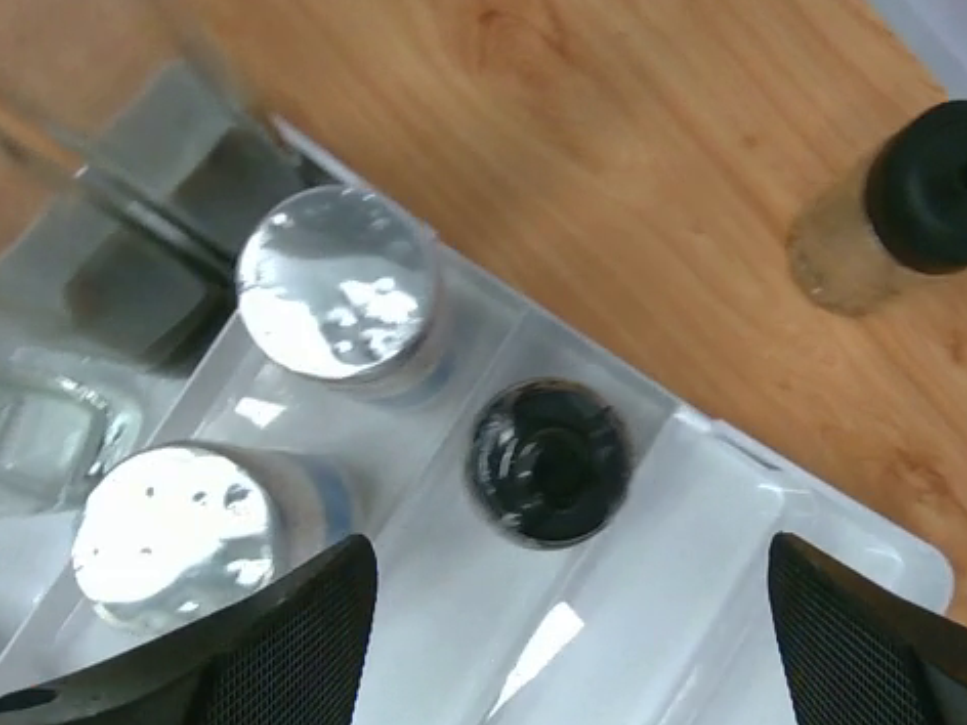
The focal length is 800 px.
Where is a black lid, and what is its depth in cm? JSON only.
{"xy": [953, 185], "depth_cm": 29.1}
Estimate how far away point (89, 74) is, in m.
0.207
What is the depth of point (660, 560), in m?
0.386
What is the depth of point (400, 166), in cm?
38.3
